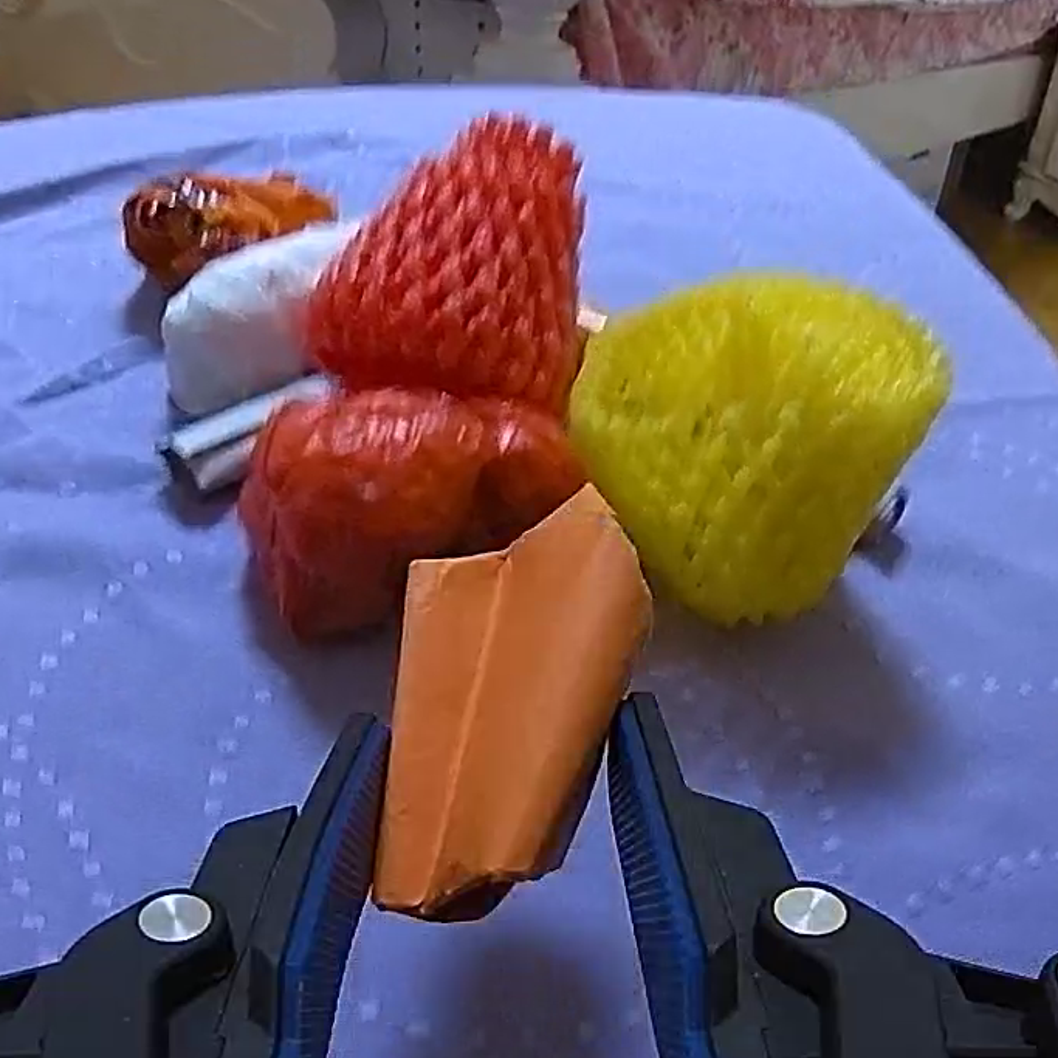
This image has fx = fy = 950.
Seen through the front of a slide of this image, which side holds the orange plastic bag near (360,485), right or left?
left
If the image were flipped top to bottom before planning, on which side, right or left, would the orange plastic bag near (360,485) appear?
left
